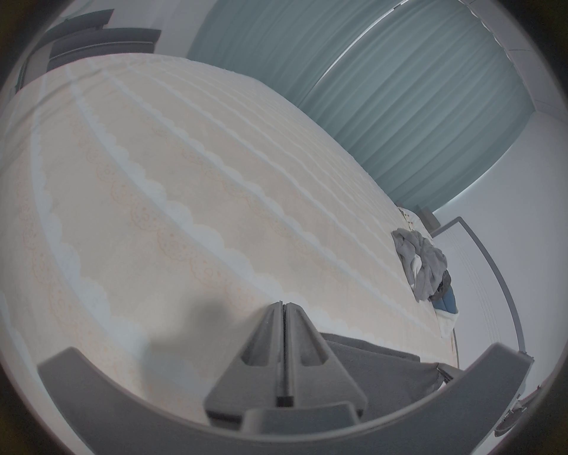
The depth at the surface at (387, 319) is 7.0 inches.
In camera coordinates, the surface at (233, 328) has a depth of 3.2 inches.
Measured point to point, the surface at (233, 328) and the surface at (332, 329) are 3.5 inches apart.
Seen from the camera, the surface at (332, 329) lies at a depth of 4.7 inches.
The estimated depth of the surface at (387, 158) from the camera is 45.5 inches.
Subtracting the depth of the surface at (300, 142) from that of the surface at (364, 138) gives 30.7 inches.
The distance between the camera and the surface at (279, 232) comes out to 5.8 inches.
